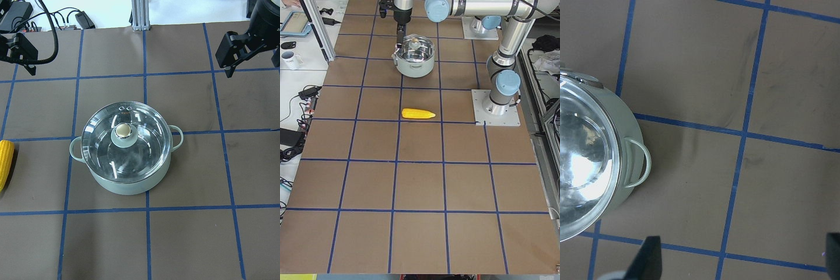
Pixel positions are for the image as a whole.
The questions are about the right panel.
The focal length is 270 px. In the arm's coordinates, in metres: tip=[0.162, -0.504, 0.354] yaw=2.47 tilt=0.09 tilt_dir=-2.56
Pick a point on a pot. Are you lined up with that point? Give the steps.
Pot: at (629, 175)
Going straight down, the gripper lands at: (723, 169)
Error right in the picture ≈ -0.142 m
Error up in the picture ≈ 0.006 m (measured parallel to the ground, though from here the point appears below the landing spot)
Picture right, in the arm's axes = (cos(yaw), sin(yaw)) = (cos(2.47), sin(2.47)) = (-0.783, 0.622)
Picture up, in the arm's axes = (-sin(yaw), cos(yaw)) = (-0.622, -0.783)
Move = error right * picture right + error up * picture up = -0.142 * (-0.783, 0.622) + 0.006 * (-0.622, -0.783) = (0.107, -0.093) m
Target = tip + move = (0.162, -0.504) + (0.107, -0.093) = (0.269, -0.597) m
Distance to move = sqrt(0.107^2 + (-0.093)^2) = 0.142 m
Lined up (within 0.02 m)? 0.142 >= 0.02, so no
